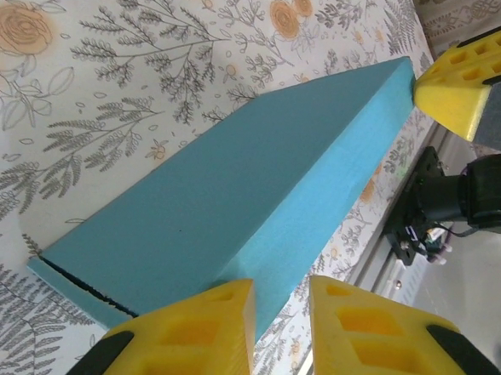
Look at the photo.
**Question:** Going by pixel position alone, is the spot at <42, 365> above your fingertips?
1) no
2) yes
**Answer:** 1)

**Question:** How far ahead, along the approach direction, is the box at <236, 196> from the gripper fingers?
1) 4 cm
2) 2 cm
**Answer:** 1)

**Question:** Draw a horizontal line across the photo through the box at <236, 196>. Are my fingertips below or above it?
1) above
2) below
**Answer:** 2)

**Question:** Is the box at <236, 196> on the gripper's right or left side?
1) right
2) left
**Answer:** 2)

